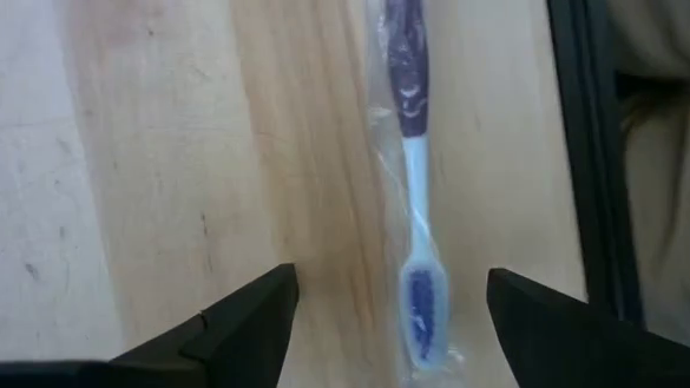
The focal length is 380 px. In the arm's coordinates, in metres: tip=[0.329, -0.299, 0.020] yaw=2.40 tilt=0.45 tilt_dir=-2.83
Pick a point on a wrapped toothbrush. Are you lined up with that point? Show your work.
Wrapped toothbrush: at (415, 224)
Spot straight below the gripper: (385, 279)
Error right in the picture ≈ 0.008 m
Error up in the picture ≈ 0.017 m
Picture right, in the arm's axes = (cos(yaw), sin(yaw)) = (cos(2.40), sin(2.40)) = (-0.737, 0.675)
Picture up, in the arm's axes = (-sin(yaw), cos(yaw)) = (-0.675, -0.737)
Move = error right × picture right + error up × picture up = 0.008 × (-0.737, 0.675) + 0.017 × (-0.675, -0.737) = (-0.017, -0.007) m
New position = tip + move = (0.329, -0.299) + (-0.017, -0.007) = (0.312, -0.306) m
Length of the move = √((-0.017)² + (-0.007)²) = 0.018 m
Lined up (within 0.02 m)? 0.018 < 0.02, so yes
